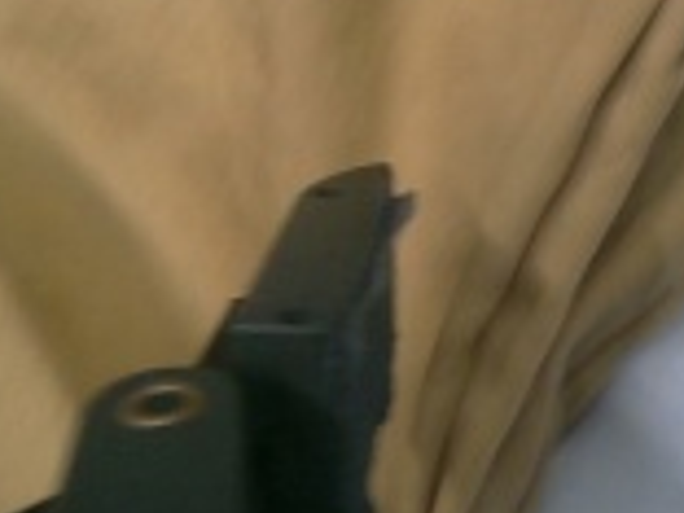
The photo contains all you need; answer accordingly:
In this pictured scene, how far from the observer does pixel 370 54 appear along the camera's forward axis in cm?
12.9

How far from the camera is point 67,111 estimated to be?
0.497 ft

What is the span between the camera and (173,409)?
0.236 ft

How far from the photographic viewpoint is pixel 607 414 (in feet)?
0.41

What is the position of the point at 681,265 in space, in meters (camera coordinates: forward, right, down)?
(0.118, 0.044, 0.001)

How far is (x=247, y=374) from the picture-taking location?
73 mm

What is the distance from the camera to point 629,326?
120mm

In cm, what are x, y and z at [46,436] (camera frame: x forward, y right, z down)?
(11.8, -3.3, 2.0)

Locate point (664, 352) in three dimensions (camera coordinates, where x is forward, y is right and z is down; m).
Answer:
(0.121, 0.042, 0.013)

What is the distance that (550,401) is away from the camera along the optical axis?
0.11 m

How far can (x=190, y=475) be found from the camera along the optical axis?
0.06 meters

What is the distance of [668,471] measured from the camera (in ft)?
0.42
